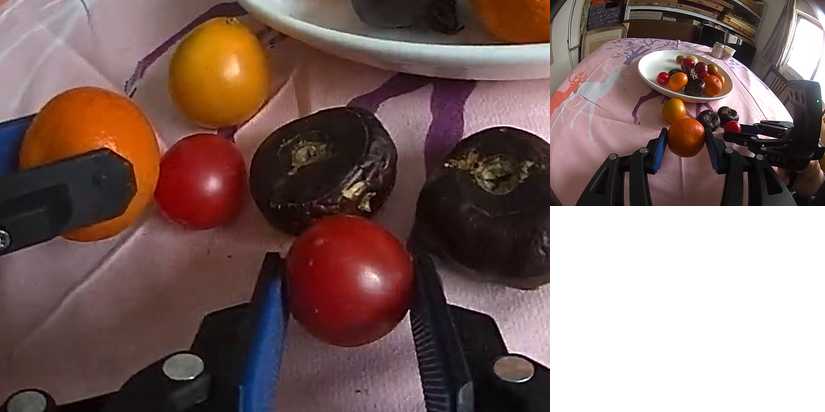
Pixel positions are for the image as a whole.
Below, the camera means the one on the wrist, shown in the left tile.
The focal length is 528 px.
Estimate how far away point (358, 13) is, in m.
0.182
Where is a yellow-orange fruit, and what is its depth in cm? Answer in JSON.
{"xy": [217, 73], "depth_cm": 17.2}
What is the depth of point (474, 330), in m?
0.092
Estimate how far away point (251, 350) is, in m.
0.085
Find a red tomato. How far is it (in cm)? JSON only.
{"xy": [349, 279], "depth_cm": 10.5}
